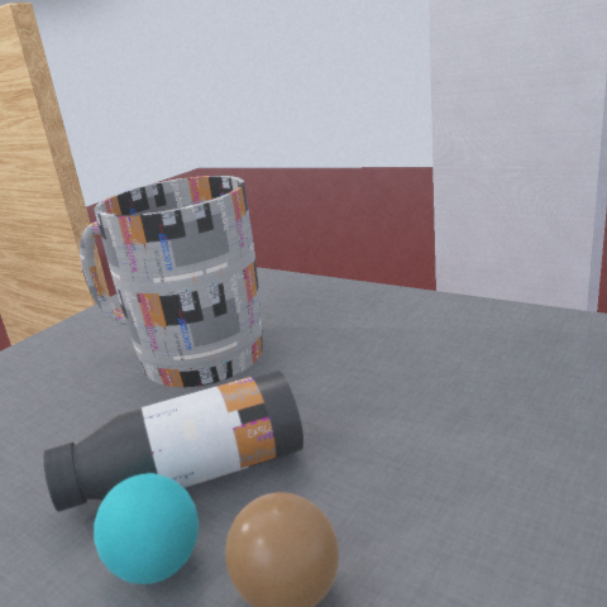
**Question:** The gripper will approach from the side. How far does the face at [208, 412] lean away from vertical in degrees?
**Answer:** 61

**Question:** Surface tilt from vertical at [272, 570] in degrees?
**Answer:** 29

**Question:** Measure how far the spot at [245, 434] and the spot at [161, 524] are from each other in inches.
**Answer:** 2.6

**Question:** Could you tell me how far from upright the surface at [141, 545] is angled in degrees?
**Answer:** 25

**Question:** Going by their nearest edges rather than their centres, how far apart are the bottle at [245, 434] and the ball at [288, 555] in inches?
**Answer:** 1.7

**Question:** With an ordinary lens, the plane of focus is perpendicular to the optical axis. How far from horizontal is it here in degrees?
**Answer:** 66

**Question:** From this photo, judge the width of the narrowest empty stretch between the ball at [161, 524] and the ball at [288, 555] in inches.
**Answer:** 0.7

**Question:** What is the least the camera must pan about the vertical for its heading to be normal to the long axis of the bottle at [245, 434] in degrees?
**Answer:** 21

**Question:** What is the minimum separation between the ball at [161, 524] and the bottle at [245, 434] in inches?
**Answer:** 0.3

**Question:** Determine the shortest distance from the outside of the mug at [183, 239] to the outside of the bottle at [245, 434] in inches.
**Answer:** 2.4

